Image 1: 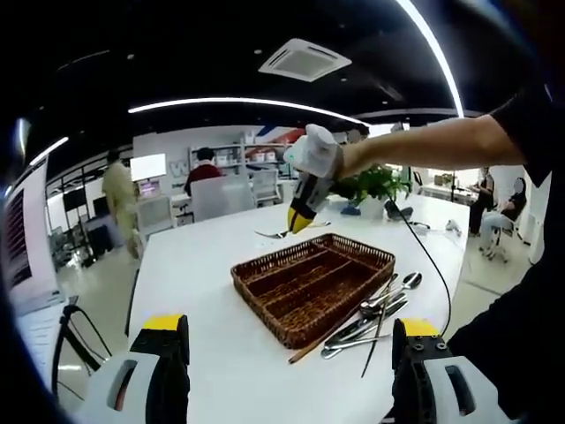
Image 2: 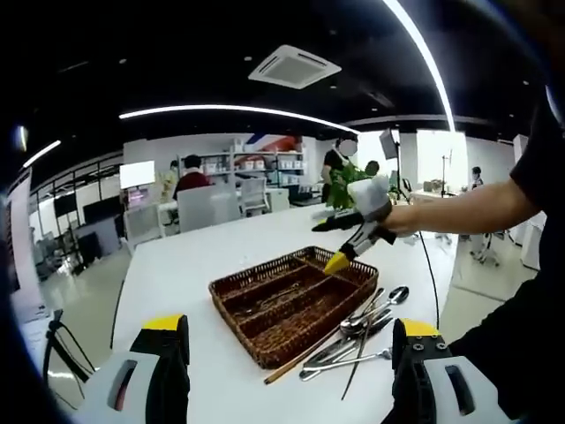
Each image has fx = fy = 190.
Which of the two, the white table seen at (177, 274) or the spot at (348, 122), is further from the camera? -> That would be the spot at (348, 122).
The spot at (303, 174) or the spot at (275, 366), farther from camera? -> Probably the spot at (303, 174).
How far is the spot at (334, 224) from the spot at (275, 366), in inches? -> It comes to 12.5 inches.
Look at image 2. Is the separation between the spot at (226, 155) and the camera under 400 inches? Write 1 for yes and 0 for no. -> 1
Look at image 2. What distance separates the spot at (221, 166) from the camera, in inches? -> About 179.4 inches from the camera.
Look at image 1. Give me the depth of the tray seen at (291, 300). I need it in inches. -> Its depth is about 13.6 inches.
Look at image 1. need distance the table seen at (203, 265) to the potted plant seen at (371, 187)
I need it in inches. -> The distance is about 30.9 inches.
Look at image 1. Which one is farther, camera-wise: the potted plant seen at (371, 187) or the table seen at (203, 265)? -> Farther: the potted plant
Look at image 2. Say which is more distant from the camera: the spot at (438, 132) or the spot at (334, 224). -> The spot at (438, 132) is further.
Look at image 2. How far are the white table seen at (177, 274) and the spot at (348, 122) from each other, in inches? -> approx 206.4 inches
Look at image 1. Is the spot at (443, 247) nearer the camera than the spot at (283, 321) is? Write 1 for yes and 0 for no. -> 0
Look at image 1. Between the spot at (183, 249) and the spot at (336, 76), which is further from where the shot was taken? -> I think the spot at (336, 76).
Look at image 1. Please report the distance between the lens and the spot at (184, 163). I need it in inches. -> 160.8 inches, roughly.
